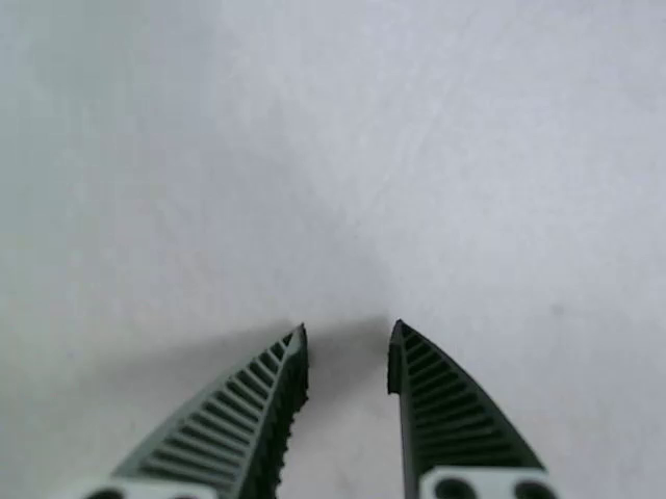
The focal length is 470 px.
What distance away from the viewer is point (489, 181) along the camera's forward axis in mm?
147

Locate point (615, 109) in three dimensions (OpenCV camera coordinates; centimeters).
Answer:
(9.2, -4.6, 15.3)

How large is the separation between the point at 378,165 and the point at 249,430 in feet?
0.276

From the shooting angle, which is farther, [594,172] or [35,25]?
[594,172]

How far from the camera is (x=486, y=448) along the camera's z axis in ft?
0.269

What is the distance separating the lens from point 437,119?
0.144 meters

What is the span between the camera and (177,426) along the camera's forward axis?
0.293ft

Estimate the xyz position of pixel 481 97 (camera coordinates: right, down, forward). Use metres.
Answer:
(0.046, -0.048, 0.146)

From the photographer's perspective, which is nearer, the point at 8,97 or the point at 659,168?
the point at 8,97

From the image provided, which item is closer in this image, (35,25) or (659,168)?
(35,25)

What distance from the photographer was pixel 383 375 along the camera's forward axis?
137 millimetres

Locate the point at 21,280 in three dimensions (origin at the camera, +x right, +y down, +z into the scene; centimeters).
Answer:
(-8.0, 0.8, 12.1)

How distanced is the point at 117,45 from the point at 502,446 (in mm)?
133

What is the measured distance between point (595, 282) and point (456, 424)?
92 mm

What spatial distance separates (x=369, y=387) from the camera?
0.443 ft

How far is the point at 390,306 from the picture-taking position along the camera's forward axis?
0.139 m

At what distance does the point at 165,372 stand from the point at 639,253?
0.152m

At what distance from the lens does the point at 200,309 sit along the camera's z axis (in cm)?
12.9

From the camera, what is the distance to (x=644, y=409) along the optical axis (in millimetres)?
151
